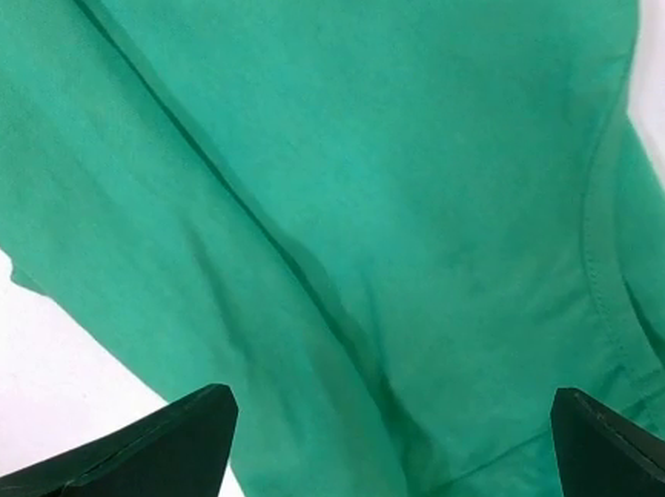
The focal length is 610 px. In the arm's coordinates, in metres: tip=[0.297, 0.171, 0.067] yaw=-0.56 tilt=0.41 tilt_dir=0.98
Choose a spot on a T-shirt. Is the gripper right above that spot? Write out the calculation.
T-shirt: at (350, 192)
Spot straight below the gripper: (394, 318)
Error right in the image: about -0.012 m
Error up in the image: about 0.041 m
Image right, in the arm's axes = (cos(yaw), sin(yaw)) = (cos(-0.56), sin(-0.56)) = (0.847, -0.531)
Image up, in the arm's axes = (-sin(yaw), cos(yaw)) = (0.531, 0.847)
Move = error right * image right + error up * image up = -0.012 * (0.847, -0.531) + 0.041 * (0.531, 0.847) = (0.012, 0.041) m
Goal = tip + move = (0.297, 0.171) + (0.012, 0.041) = (0.309, 0.212) m
Distance to move = sqrt(0.012^2 + 0.041^2) = 0.043 m
Lined up (within 0.02 m)? 0.043 >= 0.02, so no
